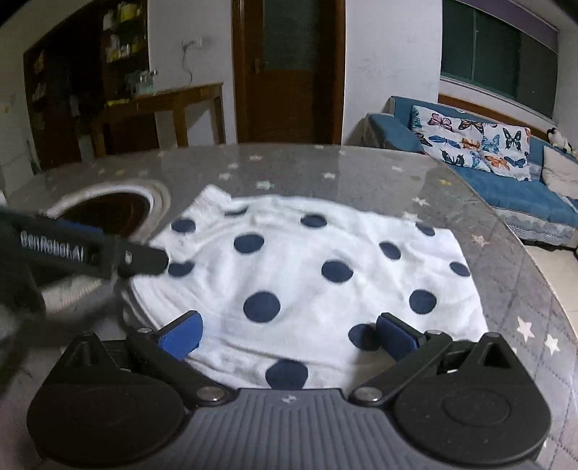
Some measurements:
Camera distance of the door at (289, 68)?
=> 188 centimetres
Depth order question: does the spot at (320, 299) come after the grey star-patterned table cover at (379, 177) going away from the camera?
=> nope
Is the spot at (188, 60) nearer to the point the photo was taken from than the wooden side table at (158, 105)?
=> nope
Measure how far the door at (289, 68) and the spot at (320, 299) are from each other.
=> 233 centimetres
Determine whether the spot at (459, 92) is located at a distance greater than 100 centimetres from the camera.
=> yep
Which is closer to where the photo was taken from, the spot at (343, 98) or the spot at (466, 253)?
=> the spot at (466, 253)
Could you estimate how far the spot at (193, 55) is from the camera?
=> 166 centimetres
How far back from the lens is the spot at (334, 84)?
=> 173 centimetres
